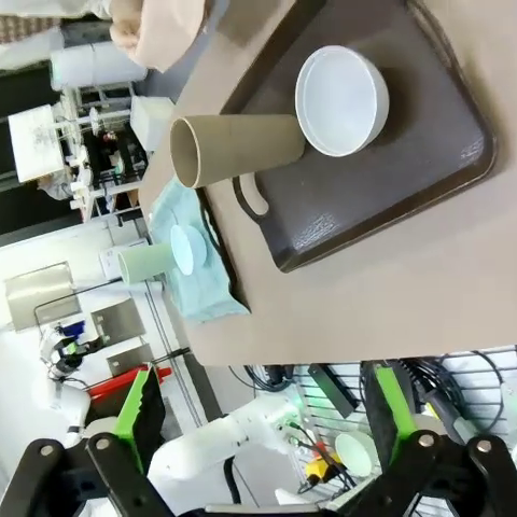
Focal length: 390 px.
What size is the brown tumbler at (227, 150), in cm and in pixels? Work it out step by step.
Physical size ≈ 16.9 cm
Endpoints: (170, 152), (304, 148)
Size in pixels = √((304 − 170)² + (152 − 148)²) = 134 px
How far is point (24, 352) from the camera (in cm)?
339.3
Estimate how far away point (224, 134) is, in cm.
41.3
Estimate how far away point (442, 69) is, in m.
0.31
